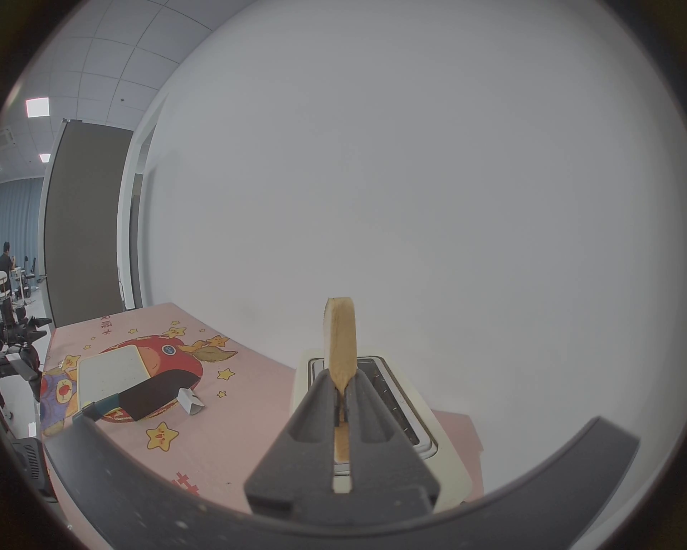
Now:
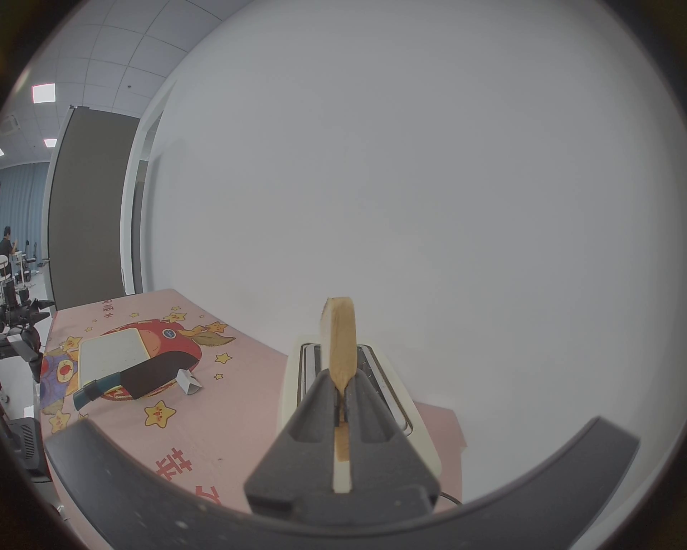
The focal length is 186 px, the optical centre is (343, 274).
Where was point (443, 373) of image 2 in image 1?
[456, 378]
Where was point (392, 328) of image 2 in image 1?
[402, 335]
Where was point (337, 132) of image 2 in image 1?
[334, 134]
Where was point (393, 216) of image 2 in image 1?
[397, 218]
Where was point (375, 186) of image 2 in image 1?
[377, 188]
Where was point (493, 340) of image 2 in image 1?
[507, 341]
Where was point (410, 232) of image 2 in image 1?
[416, 233]
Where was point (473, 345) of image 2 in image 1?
[487, 347]
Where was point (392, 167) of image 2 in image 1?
[393, 168]
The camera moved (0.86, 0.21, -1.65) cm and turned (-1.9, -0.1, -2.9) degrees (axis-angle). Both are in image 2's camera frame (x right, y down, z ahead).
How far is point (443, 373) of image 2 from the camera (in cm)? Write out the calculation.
In image 1: (456, 378)
Lens distortion: too large to triangulate
Depth by eye ≈ 30.6 cm
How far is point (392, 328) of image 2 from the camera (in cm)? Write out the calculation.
In image 1: (402, 335)
Lens distortion: small
Corrected for the turn = (402, 335) rotated by (1.9, 0.1, 2.9) degrees = (399, 331)
Disparity in x = 399 - 392 = 7 px, too small to triangulate
Depth by eye ≈ 32.9 cm
